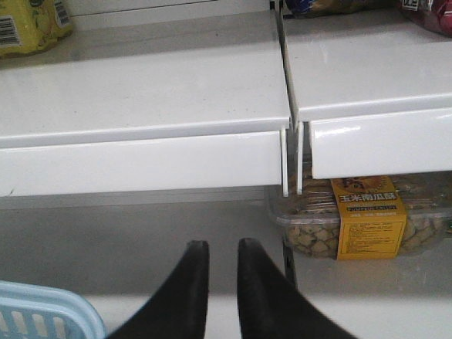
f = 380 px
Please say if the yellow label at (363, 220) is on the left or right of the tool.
Right.
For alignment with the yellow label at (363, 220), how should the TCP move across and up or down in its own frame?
Right 16.7cm, down 13.7cm.
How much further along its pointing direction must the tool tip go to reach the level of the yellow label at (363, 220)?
28.7cm.
